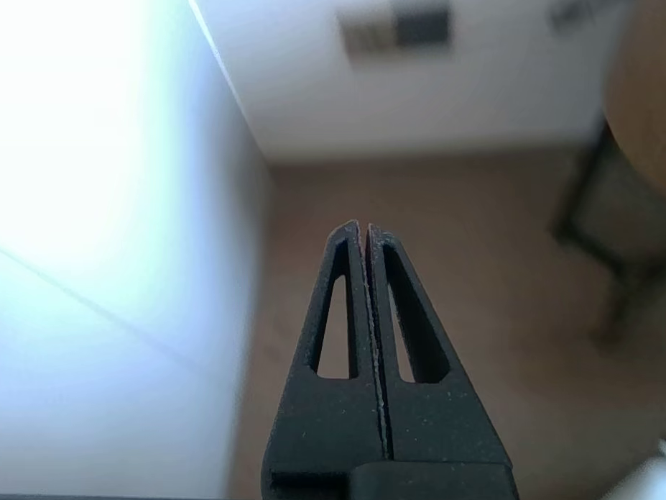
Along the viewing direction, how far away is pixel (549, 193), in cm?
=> 98.3 cm
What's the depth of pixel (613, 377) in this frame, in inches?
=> 31.3 in
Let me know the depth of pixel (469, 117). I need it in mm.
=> 936 mm
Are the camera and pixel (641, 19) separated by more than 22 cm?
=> yep
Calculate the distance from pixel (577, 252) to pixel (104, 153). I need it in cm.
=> 83.4 cm
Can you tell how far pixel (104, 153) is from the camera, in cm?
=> 53.2 cm
